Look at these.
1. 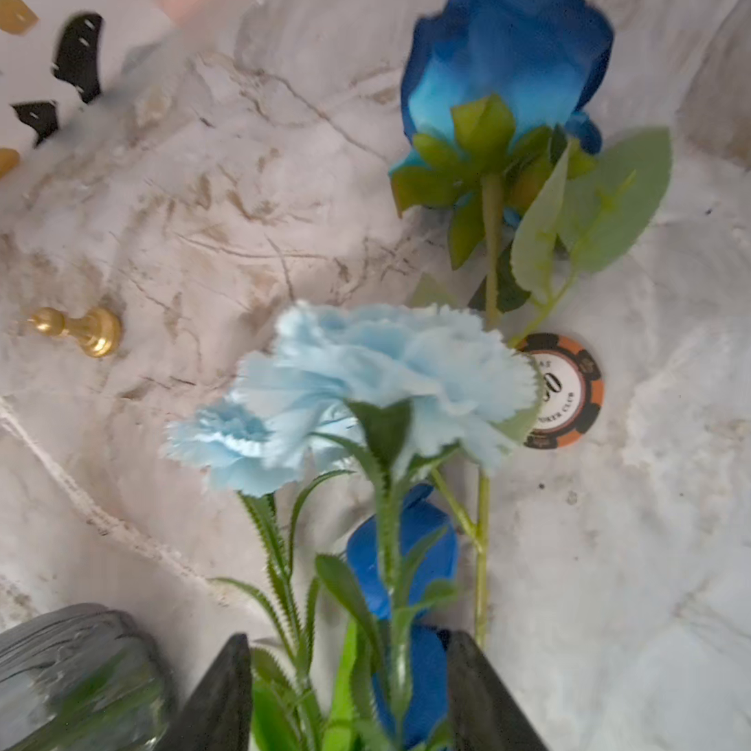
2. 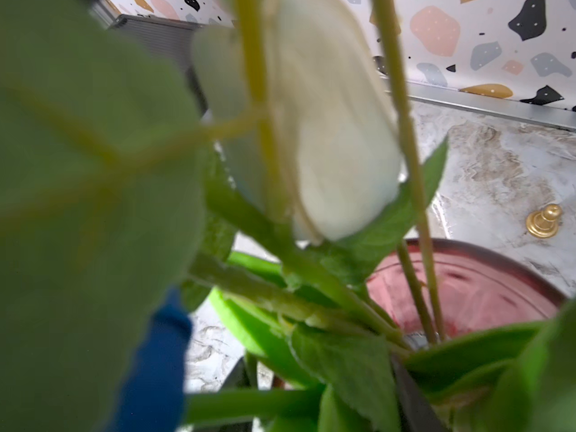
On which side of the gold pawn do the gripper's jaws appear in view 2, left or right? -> left
